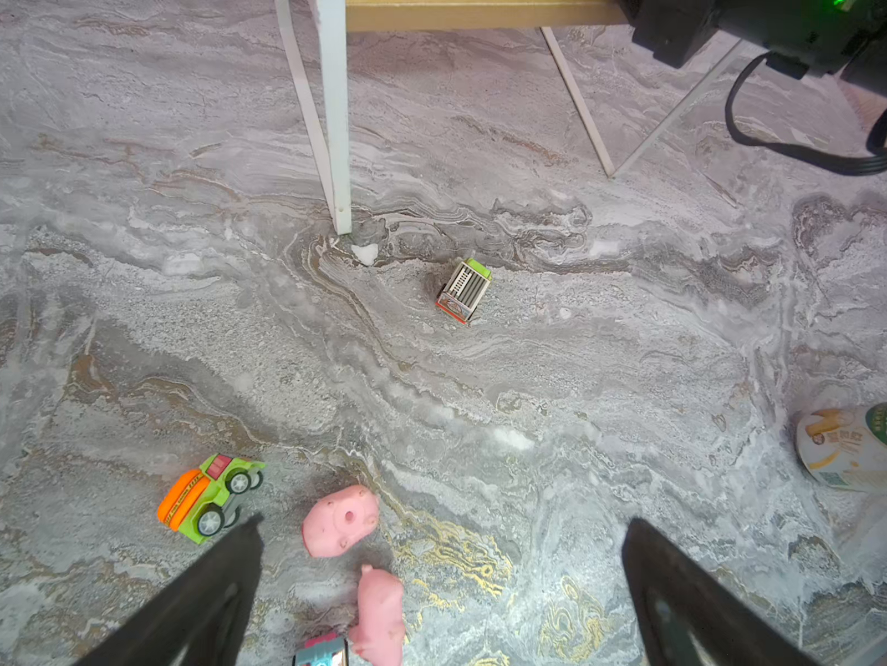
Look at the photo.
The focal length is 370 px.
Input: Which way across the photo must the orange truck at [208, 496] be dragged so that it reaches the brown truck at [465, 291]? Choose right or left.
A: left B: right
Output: B
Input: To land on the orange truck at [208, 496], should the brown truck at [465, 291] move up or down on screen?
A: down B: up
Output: A
